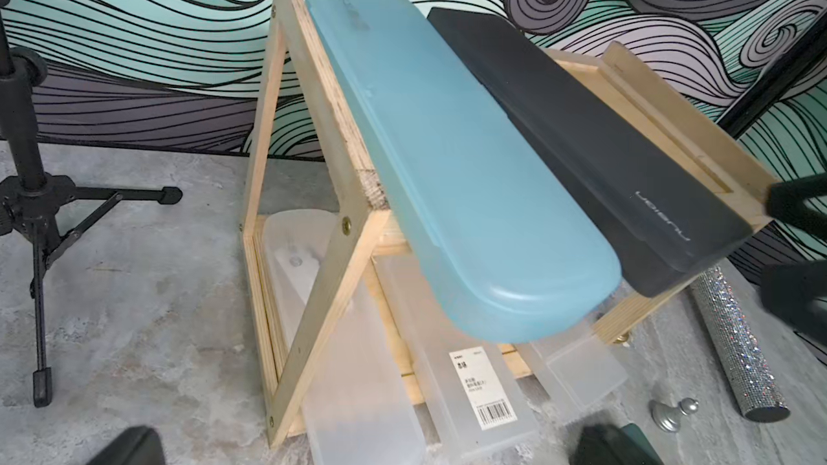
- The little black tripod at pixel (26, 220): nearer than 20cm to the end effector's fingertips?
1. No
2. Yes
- 1.
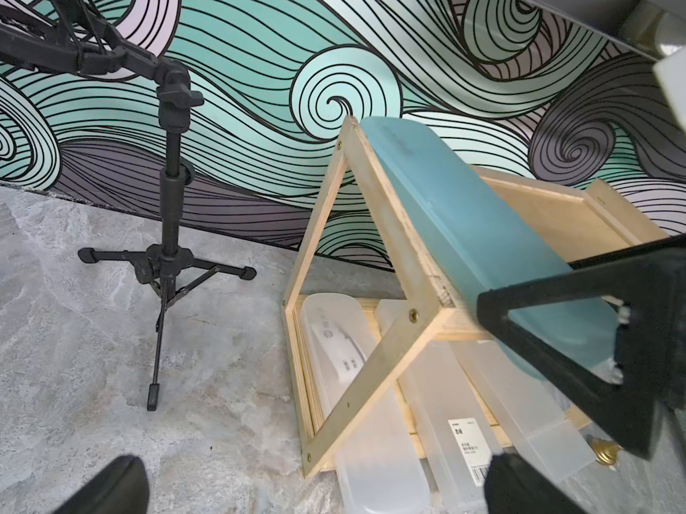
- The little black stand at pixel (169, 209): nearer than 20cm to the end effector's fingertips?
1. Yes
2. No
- 2.
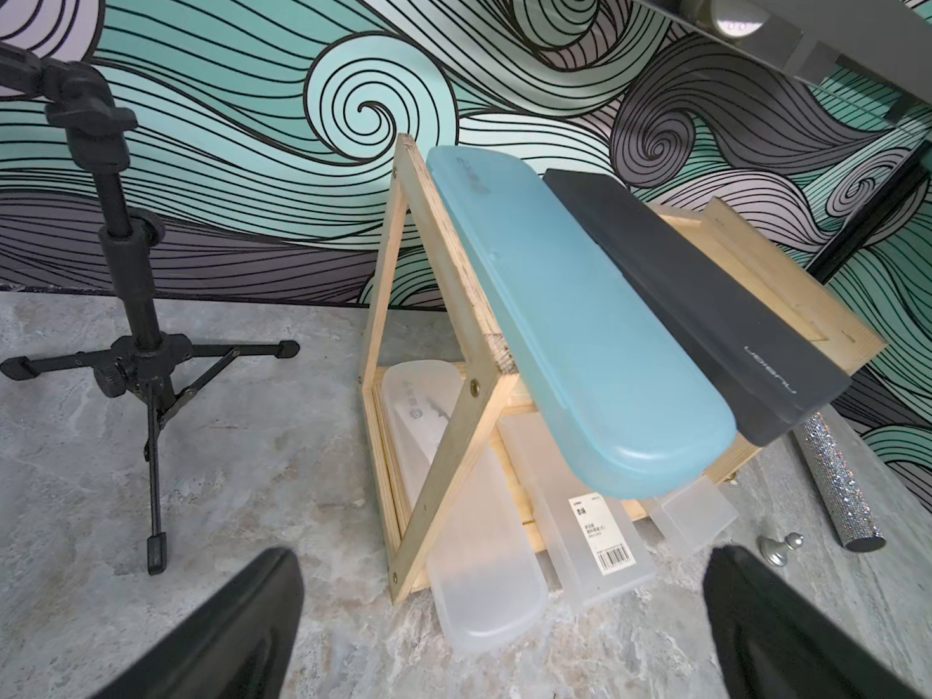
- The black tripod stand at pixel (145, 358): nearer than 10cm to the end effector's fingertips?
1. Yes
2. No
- 2.
